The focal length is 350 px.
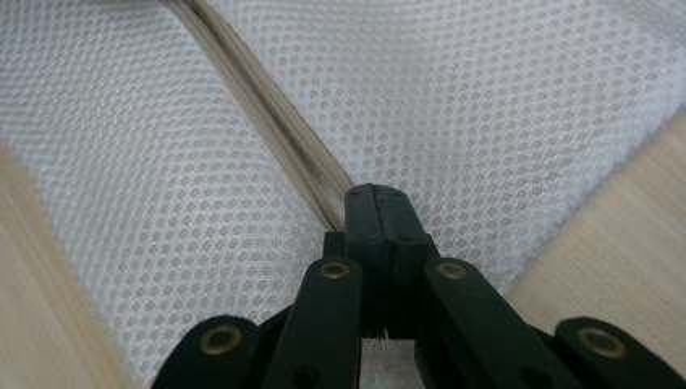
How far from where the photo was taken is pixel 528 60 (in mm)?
117

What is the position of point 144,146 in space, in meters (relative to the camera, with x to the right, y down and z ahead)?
(-0.067, -0.017, 0.119)

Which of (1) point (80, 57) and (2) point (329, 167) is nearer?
(2) point (329, 167)

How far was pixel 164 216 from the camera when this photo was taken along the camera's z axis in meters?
0.111

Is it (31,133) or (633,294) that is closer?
(633,294)

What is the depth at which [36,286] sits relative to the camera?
0.408 feet

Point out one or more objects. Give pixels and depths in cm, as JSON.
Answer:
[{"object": "beige tape", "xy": [267, 122], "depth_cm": 11.7}]

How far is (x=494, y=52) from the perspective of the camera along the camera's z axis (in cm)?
11.9

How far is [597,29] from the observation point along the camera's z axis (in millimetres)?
116

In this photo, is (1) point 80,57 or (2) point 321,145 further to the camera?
(1) point 80,57

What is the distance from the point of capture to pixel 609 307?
0.104 m

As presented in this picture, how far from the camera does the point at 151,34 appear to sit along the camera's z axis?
13.1 cm

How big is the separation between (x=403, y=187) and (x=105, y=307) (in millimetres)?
101

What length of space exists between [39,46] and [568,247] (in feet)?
0.669

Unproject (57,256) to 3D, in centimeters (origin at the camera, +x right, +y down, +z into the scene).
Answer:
(-10.3, 2.2, 12.6)

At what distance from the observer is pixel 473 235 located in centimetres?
10.1

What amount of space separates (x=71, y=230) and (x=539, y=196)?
0.156m

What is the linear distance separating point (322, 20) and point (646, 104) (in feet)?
0.368
